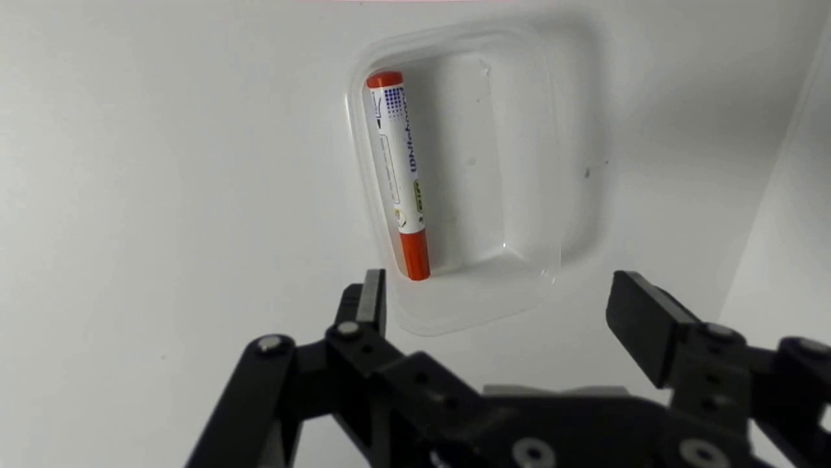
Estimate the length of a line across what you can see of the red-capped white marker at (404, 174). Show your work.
Actual size: about 13.3 cm
Endpoints: (383, 72), (426, 277)
Apparent size = sqrt((426 - 383)^2 + (277 - 72)^2) = 209 px
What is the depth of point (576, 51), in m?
0.304
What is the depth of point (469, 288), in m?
0.345
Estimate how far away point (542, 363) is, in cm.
38.8
